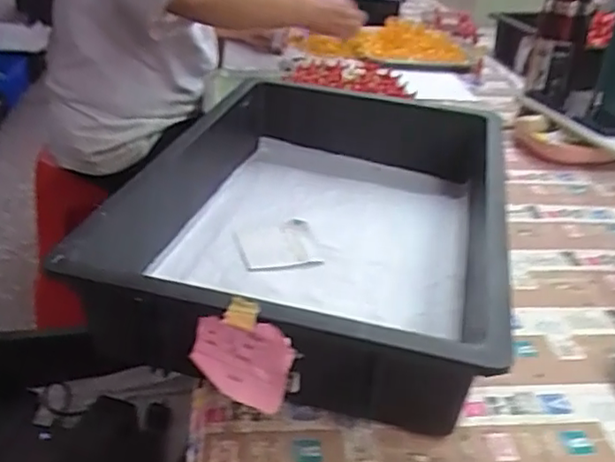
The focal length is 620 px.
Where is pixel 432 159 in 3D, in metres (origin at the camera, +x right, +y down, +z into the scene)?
(0.151, -0.086, 0.751)

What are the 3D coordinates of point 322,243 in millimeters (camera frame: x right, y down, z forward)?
(15, 13, 625)

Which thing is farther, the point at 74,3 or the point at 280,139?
the point at 74,3

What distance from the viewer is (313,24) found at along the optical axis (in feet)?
3.968

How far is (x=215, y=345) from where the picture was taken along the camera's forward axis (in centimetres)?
41.6

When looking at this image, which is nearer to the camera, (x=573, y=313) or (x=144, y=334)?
(x=144, y=334)

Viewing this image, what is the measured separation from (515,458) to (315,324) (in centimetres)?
17.1

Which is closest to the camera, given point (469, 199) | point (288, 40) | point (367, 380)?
point (367, 380)

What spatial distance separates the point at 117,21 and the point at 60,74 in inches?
6.40

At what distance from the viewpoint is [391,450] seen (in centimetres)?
42.1

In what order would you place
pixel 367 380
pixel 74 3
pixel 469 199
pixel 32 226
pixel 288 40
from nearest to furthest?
pixel 367 380 → pixel 469 199 → pixel 74 3 → pixel 288 40 → pixel 32 226

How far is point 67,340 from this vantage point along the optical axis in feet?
2.629

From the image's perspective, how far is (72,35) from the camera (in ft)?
3.987

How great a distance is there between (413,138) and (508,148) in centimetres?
16.0

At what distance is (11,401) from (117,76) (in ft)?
2.383

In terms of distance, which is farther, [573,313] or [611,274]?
[611,274]

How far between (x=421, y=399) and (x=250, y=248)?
25.0 centimetres

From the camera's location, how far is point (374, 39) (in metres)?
1.393

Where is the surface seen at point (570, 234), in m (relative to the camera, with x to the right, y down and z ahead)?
(0.292, 0.003, 0.691)

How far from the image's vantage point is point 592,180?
2.612ft

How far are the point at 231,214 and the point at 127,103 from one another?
728 millimetres

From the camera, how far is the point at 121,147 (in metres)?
1.234

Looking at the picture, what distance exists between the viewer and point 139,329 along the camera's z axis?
0.431m
